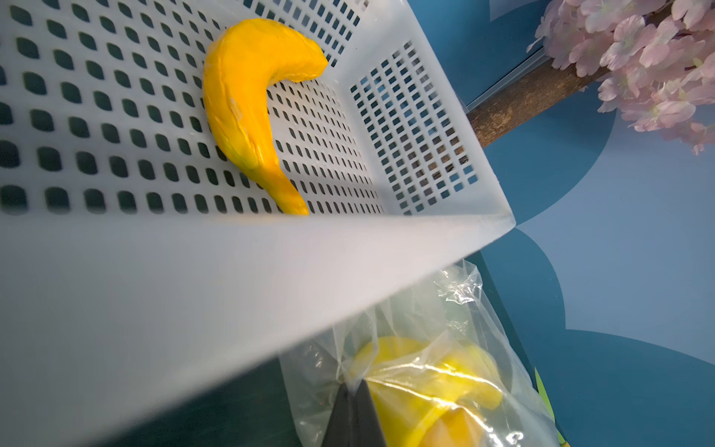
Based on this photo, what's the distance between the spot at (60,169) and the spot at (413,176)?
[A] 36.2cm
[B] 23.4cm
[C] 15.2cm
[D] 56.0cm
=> [B]
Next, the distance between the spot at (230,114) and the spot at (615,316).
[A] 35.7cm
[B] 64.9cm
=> [B]
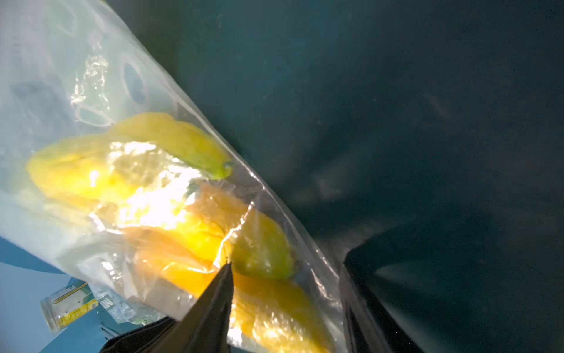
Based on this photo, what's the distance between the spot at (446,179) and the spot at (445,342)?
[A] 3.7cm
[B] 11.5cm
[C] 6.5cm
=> [C]
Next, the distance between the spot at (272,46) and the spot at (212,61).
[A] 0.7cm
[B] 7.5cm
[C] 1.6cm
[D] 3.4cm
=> [D]
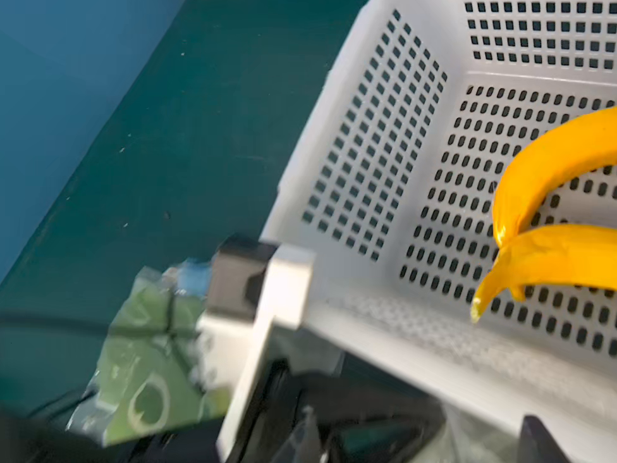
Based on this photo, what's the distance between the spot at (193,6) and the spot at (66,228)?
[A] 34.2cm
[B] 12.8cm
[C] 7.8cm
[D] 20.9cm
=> [A]
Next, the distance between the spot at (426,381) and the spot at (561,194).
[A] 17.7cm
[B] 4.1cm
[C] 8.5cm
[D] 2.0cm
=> [A]
